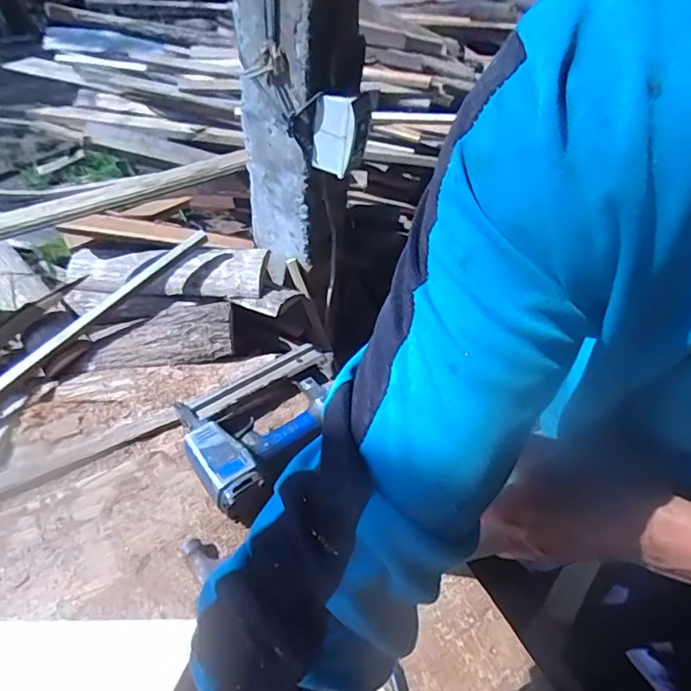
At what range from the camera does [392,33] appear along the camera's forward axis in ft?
4.973

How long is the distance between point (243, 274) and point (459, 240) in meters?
0.845

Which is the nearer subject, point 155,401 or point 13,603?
point 13,603

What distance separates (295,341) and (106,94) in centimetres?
91.8

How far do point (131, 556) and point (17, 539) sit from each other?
124 millimetres

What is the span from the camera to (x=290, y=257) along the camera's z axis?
40.12 inches

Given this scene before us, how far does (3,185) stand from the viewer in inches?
66.15

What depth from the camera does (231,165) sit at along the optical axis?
1039 millimetres

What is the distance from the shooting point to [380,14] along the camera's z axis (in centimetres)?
185.6

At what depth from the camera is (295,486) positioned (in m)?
0.233

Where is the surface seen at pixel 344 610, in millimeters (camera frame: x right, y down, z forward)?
(-1, 111, 212)

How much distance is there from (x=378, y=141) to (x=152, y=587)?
110.6 cm

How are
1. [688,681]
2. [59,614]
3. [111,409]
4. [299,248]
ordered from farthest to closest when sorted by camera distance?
[299,248]
[111,409]
[688,681]
[59,614]

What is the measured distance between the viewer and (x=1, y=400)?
0.919 metres

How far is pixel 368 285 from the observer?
1.328 m

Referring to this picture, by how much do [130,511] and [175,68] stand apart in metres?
1.314

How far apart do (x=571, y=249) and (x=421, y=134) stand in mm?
1247

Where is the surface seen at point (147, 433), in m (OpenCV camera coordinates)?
(-0.248, 0.110, 0.632)

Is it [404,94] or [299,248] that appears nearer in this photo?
[299,248]

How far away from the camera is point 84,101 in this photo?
53.39 inches

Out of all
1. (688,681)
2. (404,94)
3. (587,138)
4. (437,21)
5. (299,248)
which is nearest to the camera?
(587,138)

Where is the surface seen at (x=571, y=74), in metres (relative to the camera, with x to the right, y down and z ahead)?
(0.077, -0.092, 0.171)

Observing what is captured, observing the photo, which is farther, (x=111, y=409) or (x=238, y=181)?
(x=238, y=181)
